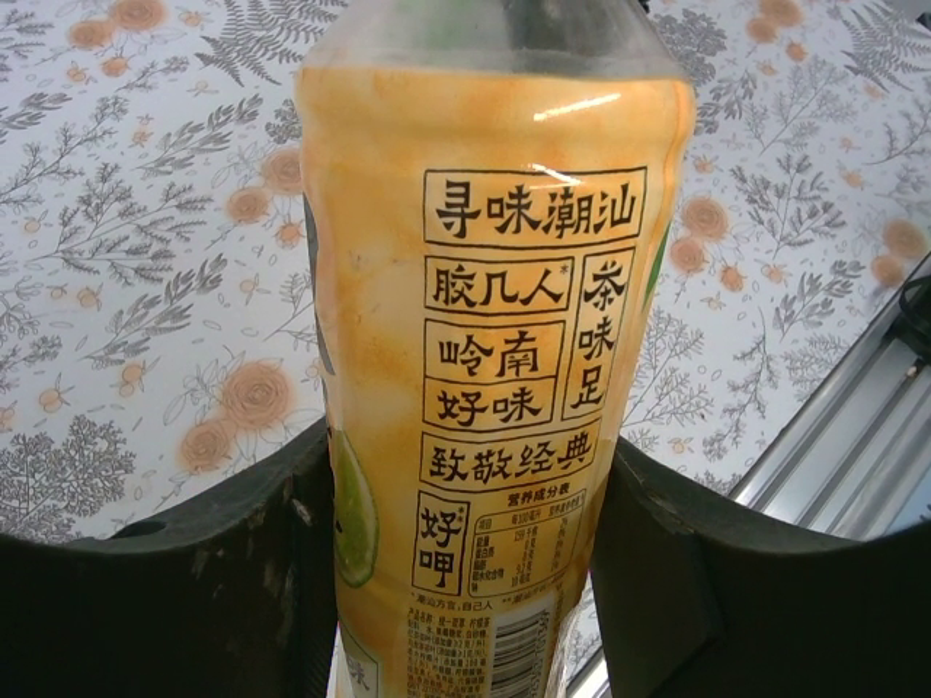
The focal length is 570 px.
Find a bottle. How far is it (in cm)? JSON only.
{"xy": [496, 141], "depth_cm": 6.5}
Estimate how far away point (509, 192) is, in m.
0.067
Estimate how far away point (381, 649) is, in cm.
10.6
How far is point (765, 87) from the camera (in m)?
0.520
